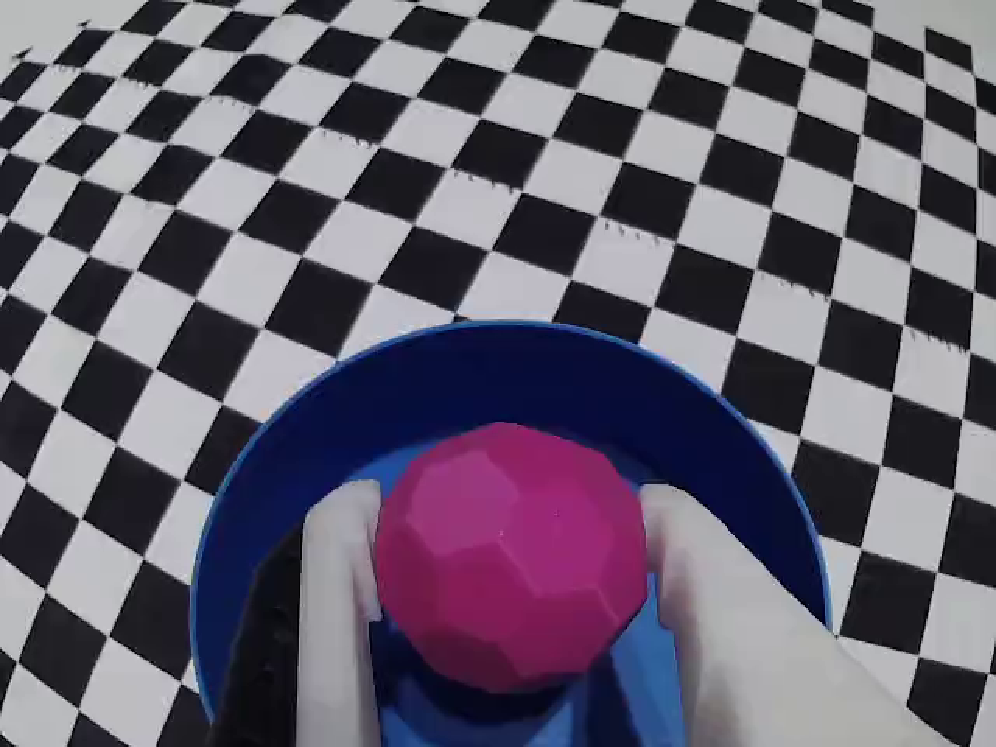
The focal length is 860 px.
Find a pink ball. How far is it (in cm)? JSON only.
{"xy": [511, 553], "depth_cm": 9.8}
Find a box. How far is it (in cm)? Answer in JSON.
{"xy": [467, 366], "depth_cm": 15.3}
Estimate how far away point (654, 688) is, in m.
0.154
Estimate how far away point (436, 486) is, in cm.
10.7
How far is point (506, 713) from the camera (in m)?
0.149
